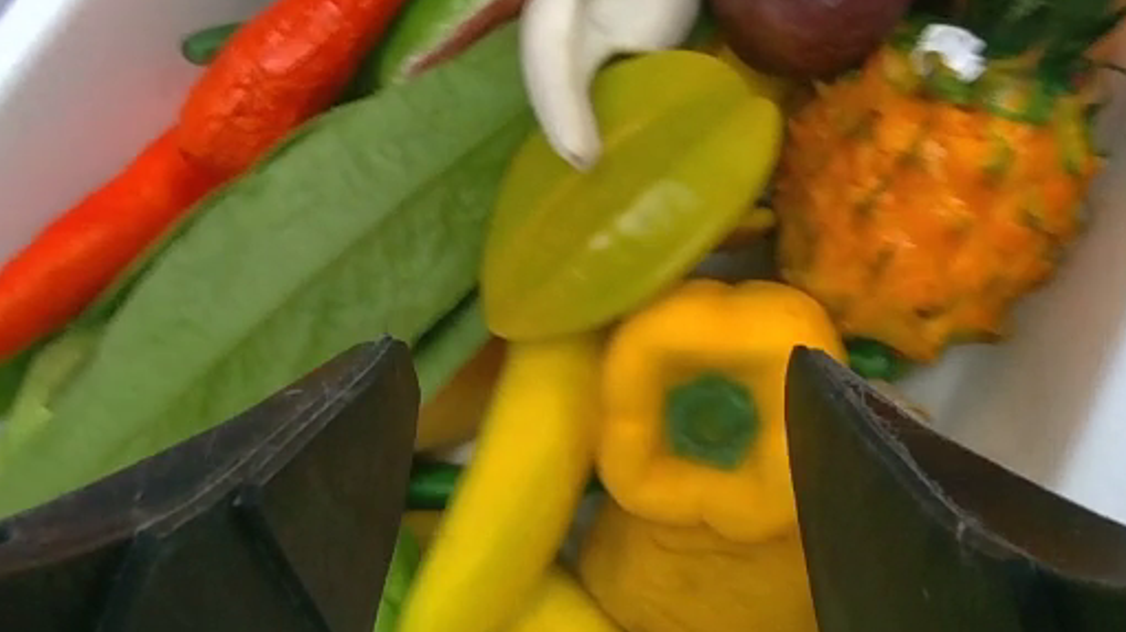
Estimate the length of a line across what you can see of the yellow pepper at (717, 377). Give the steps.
Real size ≈ 6.9 cm
Endpoints: (673, 523), (746, 285)
Size in pixels = √((746 - 673)² + (523 - 285)²) = 249 px
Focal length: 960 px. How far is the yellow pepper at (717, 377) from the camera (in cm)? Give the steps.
Depth = focal length × real size / size in pixels = 960 × 6.9 / 249 = 26.6 cm
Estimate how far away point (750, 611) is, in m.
0.28
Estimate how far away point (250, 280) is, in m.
0.26
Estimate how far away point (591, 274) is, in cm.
25.1
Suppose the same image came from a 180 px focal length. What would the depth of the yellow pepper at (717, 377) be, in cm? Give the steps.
Depth = focal length × real size / size in pixels = 180 × 6.9 / 249 = 5.0 cm
